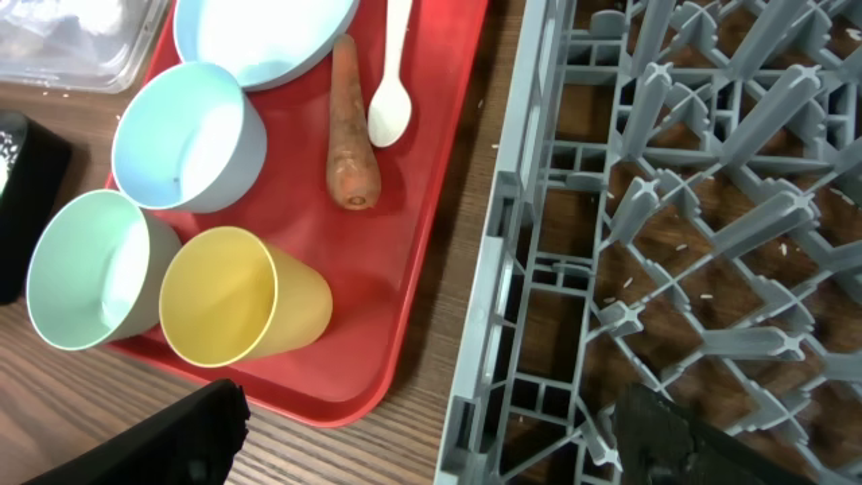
The gripper tips — how far from the yellow cup seen at 247,301?
A: 0.232 meters B: 0.823 meters C: 0.437 meters
Answer: A
